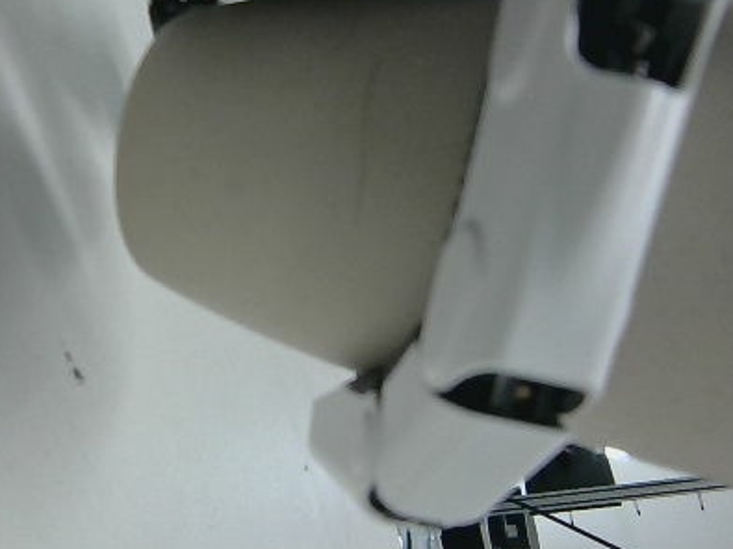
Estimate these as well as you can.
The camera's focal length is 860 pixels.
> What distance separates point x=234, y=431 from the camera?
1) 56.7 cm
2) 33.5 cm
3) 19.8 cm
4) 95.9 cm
2
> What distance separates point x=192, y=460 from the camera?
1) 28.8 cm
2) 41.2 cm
1
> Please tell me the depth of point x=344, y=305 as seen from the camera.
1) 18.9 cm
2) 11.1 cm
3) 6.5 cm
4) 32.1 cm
2
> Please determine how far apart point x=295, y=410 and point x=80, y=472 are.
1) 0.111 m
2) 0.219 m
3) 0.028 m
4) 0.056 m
2
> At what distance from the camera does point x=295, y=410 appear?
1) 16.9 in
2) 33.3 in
1
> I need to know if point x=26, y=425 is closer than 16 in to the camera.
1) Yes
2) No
1
